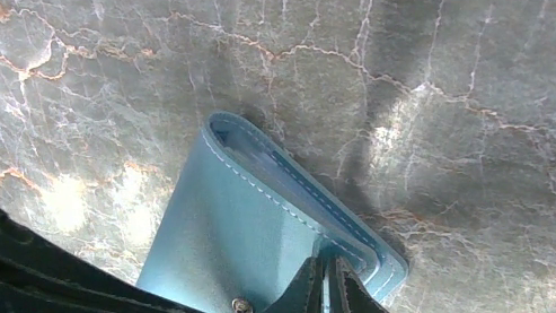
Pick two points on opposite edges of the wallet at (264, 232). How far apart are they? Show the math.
True size ≈ 8.4 cm
Opposite edges: (173, 195), (397, 286)
Apparent size = √((397 − 173)² + (286 − 195)²) = 242 px
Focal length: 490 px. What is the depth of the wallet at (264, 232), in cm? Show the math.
Depth = focal length × true size ÷ apparent size = 490 × 8.4 ÷ 242 = 17.0 cm
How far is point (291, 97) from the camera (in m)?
0.148
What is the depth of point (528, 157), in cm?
12.1
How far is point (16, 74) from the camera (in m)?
0.215
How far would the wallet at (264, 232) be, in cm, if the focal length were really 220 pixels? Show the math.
Depth = focal length × true size ÷ apparent size = 220 × 8.4 ÷ 242 = 7.6 cm
